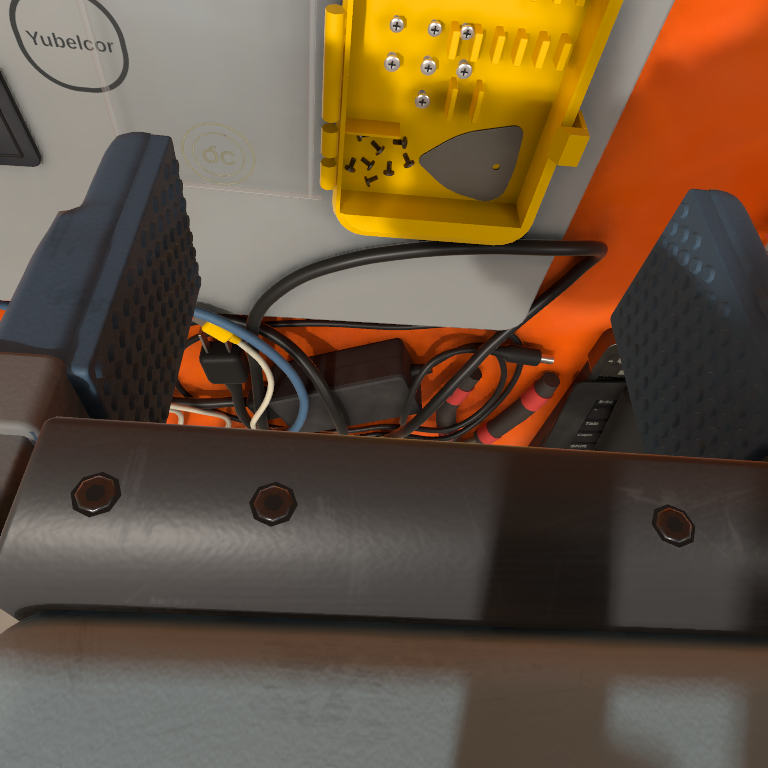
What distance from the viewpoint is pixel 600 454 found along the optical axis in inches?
2.82

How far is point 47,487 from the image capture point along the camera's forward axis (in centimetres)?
6.2

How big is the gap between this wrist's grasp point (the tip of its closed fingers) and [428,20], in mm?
108

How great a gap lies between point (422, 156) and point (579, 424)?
0.257m

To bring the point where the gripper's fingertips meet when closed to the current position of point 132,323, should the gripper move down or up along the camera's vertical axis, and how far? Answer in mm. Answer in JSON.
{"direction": "down", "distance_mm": 21}

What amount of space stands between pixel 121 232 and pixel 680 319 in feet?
0.324

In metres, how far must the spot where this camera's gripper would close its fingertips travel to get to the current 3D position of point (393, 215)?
0.122

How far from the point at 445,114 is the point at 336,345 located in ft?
0.597

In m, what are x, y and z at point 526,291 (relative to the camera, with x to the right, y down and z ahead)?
(0.071, -0.046, 0.305)

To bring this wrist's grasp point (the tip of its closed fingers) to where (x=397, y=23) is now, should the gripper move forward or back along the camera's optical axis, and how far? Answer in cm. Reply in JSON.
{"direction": "forward", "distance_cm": 6.3}

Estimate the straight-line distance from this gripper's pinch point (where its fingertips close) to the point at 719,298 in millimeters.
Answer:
56

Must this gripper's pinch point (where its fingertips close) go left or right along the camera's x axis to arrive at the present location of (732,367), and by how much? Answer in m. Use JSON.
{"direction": "right", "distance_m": 0.048}

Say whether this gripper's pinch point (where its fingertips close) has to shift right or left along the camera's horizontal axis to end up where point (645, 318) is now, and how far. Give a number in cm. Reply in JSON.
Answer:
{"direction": "right", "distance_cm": 4.6}

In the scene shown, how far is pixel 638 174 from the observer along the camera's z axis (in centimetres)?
27.4

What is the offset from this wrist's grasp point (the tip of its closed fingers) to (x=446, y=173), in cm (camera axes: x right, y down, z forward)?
(1.6, -5.3, 11.4)

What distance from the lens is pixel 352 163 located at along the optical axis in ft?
0.774

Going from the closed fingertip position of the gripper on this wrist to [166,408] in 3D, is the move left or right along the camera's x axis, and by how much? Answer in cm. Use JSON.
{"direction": "left", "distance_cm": 4.9}

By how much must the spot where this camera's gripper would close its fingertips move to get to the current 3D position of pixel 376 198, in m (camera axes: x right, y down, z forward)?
(-0.011, -0.045, 0.120)

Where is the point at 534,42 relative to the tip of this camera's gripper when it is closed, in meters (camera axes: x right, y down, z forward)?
(0.041, -0.081, 0.073)

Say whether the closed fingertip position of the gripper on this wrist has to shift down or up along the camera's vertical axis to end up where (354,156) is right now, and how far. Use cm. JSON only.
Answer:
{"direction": "up", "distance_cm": 5.7}
